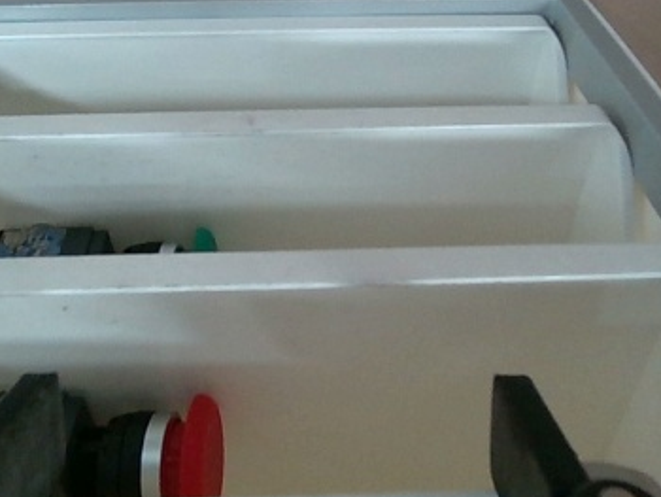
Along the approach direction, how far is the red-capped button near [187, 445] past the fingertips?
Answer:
38 millimetres
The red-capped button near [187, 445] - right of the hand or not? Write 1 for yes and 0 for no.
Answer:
0
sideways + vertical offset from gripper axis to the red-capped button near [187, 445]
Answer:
28 millimetres to the left / 27 millimetres down
